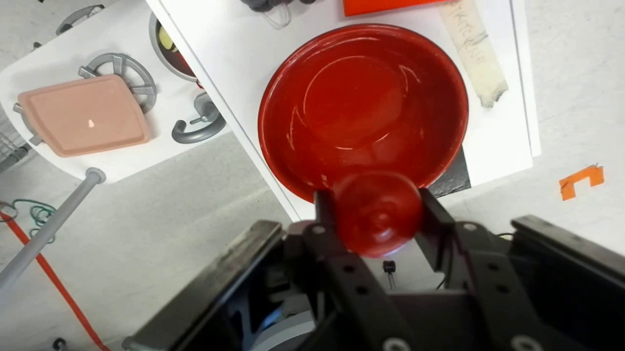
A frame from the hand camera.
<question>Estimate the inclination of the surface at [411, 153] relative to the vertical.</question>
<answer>~35°.</answer>
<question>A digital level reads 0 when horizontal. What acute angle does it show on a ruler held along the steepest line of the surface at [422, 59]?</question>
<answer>~62°.</answer>
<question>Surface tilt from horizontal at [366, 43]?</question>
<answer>~60°.</answer>
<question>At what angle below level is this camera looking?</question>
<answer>~56°.</answer>
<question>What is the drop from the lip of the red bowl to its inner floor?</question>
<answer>~51 mm.</answer>
